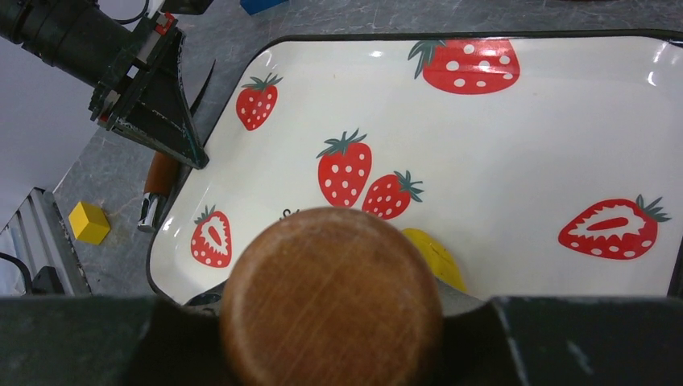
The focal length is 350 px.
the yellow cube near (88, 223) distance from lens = 38.3cm
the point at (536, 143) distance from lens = 20.2cm
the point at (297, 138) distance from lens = 30.0cm
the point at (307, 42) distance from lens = 33.4cm
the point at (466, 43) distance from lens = 24.4cm
